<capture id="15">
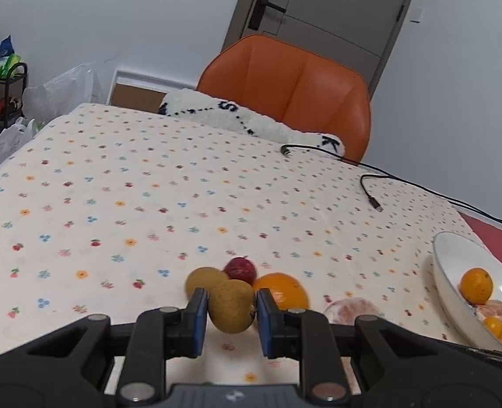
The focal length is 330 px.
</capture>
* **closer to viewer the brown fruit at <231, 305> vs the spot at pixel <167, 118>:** The brown fruit at <231, 305>
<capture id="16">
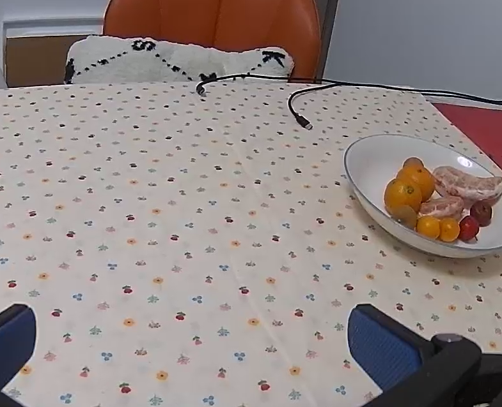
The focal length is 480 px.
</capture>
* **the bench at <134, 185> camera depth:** 45.1 cm
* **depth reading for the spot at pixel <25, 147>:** 47.6 cm
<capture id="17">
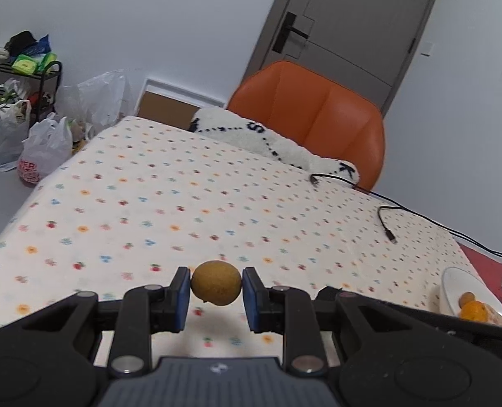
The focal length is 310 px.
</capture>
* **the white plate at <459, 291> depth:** 34.6 cm
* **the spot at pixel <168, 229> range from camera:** 25.7 cm
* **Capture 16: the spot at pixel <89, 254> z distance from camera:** 36.4 cm
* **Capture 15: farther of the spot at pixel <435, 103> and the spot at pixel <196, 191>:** The spot at pixel <435, 103>
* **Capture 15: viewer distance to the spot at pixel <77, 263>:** 18.6 cm
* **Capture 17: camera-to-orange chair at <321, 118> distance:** 88.4 cm
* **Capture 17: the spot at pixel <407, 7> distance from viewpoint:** 136.3 cm
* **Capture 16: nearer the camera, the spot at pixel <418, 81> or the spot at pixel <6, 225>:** The spot at pixel <6, 225>
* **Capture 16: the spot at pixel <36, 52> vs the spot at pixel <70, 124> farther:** The spot at pixel <36, 52>
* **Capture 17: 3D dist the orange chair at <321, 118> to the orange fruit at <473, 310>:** 71.0 cm
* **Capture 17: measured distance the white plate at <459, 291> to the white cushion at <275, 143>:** 57.7 cm
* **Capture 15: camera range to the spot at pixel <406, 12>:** 146.3 cm
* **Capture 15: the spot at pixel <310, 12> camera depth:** 144.4 cm
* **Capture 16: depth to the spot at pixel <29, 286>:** 32.4 cm
